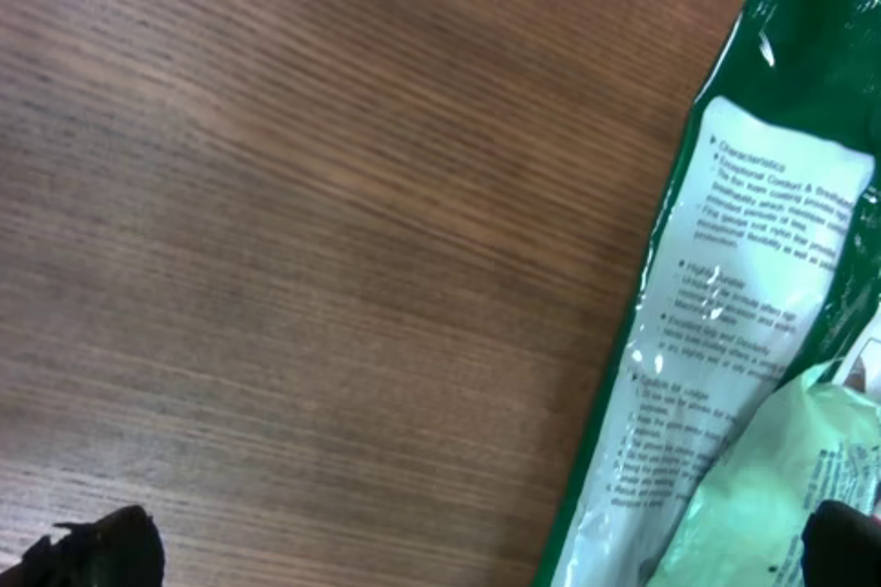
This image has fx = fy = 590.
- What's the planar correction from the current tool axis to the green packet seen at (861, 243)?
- 10.5 centimeters to the right; 2.1 centimeters up.
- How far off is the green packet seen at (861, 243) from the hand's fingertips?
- 14.0 centimeters.
